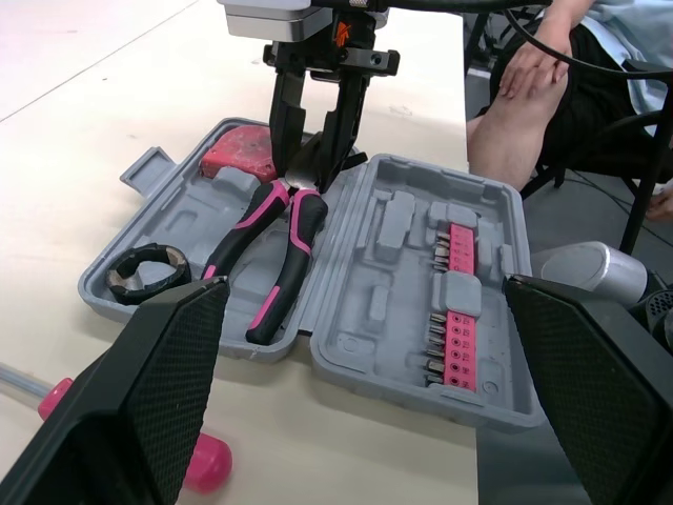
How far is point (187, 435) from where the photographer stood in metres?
0.076

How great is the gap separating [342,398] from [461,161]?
0.844 ft

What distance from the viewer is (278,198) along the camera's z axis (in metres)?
0.259

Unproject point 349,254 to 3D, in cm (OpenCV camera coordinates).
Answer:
(1.0, 0.0, 25.1)

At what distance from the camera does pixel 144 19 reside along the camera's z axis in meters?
0.541

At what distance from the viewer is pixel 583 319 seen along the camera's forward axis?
71 millimetres

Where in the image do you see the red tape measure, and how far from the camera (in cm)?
(244,153), 30.7 cm

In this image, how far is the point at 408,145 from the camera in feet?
1.272

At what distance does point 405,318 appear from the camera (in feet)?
0.762

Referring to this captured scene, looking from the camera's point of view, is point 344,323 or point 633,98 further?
point 633,98

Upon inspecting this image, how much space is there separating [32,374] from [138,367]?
0.623 feet

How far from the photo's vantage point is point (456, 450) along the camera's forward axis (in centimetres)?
19.5

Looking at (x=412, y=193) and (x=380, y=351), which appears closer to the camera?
(x=380, y=351)

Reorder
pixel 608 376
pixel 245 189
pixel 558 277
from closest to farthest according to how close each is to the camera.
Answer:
pixel 608 376, pixel 245 189, pixel 558 277

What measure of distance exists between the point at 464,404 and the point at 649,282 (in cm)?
29.1

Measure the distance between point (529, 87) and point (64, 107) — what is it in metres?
0.843

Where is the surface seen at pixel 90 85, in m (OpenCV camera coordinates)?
(-0.237, -0.165, 0.406)

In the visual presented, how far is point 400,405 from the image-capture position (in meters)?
0.203
